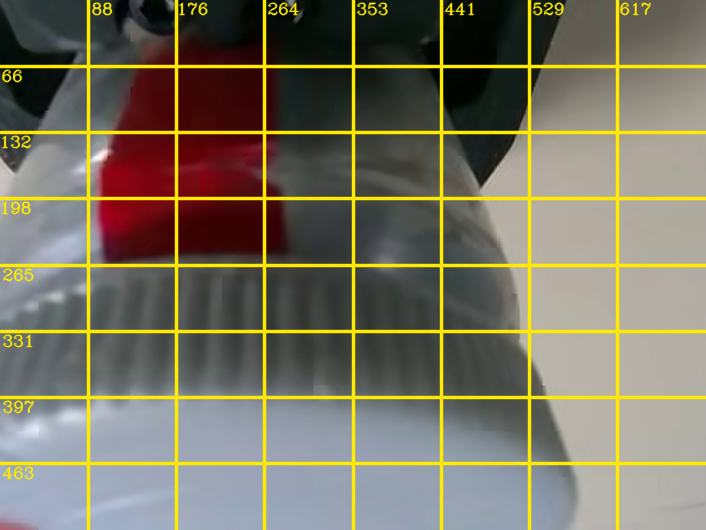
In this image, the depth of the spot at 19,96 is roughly 7.5 centimeters.
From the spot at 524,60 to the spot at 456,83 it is 1.0 centimeters.
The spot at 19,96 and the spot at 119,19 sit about 2.6 centimeters from each other.
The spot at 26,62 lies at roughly 7.5 centimeters from the camera.
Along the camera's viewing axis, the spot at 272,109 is 6.0 centimeters out.
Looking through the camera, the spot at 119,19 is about 5.9 centimeters away.
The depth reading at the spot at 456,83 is 8.4 centimeters.
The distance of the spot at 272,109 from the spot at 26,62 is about 4.1 centimeters.
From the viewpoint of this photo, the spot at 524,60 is 7.8 centimeters away.
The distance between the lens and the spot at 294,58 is 6.5 centimeters.
